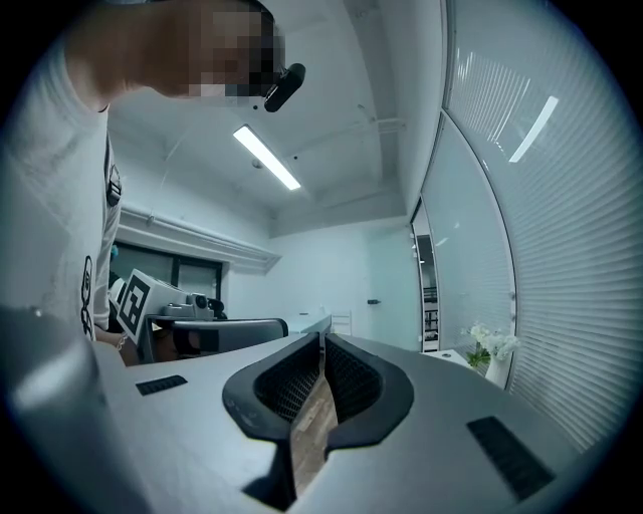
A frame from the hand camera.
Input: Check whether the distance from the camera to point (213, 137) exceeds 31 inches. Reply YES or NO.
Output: YES.
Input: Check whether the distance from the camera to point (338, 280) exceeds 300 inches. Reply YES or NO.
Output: NO.
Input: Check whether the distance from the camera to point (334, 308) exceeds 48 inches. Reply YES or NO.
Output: YES.
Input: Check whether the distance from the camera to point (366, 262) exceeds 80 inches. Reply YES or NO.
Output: YES.
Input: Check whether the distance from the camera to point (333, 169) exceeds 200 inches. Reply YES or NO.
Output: NO.
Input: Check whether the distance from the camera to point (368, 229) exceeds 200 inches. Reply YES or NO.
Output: NO.
